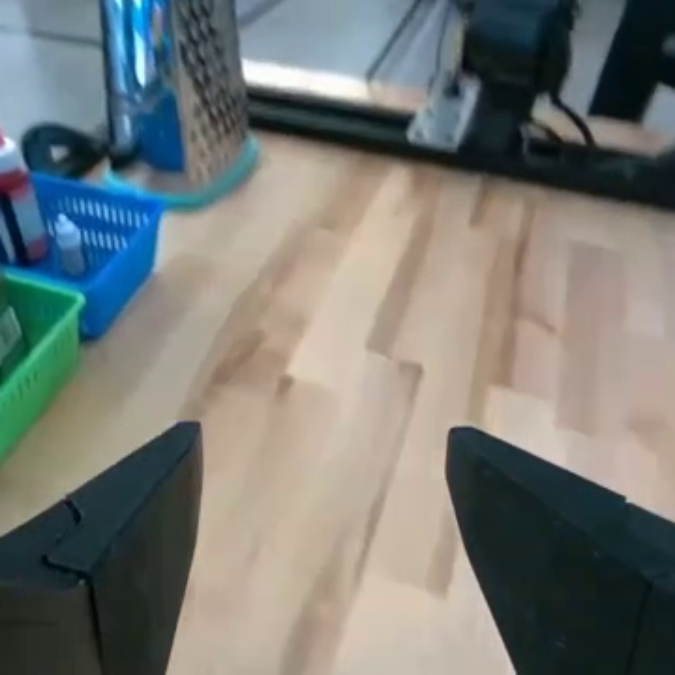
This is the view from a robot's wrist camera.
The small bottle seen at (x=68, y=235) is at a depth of 46 centimeters.
